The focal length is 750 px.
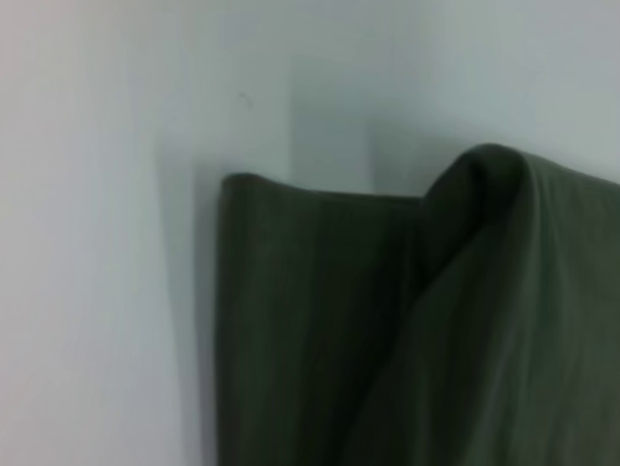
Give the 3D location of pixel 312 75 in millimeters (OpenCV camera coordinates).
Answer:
(1, -44, 213)

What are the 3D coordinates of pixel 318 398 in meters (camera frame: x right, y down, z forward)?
(0.002, 0.043, 0.197)

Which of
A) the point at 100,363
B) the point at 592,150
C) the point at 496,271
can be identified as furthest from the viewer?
the point at 592,150

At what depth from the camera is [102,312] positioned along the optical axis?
16.4 centimetres

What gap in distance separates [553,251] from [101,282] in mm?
138

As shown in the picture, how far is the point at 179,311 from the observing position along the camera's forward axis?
0.18 metres

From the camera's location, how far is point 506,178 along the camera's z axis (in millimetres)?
208

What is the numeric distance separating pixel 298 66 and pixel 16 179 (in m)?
0.09

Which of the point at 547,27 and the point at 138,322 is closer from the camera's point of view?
the point at 138,322

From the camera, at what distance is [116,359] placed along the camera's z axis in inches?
6.48

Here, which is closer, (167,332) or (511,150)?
(167,332)

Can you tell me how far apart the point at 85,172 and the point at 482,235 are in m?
0.11

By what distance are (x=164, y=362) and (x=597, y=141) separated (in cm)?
20.7

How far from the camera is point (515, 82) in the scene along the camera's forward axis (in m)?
0.27

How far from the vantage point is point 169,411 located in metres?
0.17

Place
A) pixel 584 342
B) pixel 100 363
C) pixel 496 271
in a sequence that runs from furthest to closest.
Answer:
pixel 584 342
pixel 496 271
pixel 100 363

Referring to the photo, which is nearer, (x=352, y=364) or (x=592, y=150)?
(x=352, y=364)

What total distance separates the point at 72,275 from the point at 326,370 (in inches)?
2.86

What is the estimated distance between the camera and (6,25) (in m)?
0.16

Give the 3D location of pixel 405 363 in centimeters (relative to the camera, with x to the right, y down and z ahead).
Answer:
(2.5, 3.4, 19.6)

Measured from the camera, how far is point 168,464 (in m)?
0.17

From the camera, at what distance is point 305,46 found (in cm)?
21.3

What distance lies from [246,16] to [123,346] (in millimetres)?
93
